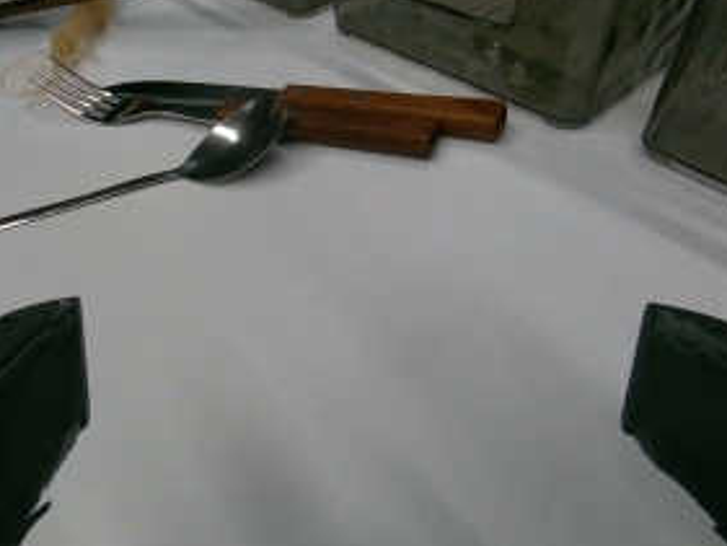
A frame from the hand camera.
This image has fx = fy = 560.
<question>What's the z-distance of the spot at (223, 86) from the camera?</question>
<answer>10.4 inches or so.</answer>
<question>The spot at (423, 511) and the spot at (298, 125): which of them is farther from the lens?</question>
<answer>That would be the spot at (298, 125).</answer>
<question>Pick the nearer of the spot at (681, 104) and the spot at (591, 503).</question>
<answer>the spot at (591, 503)</answer>
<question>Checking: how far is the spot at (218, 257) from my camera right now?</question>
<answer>It's about 7.7 inches away.</answer>
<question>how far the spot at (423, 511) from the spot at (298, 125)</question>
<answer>About 6.3 inches, straight-line.</answer>
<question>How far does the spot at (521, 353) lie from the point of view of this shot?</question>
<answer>6.5 inches, roughly.</answer>
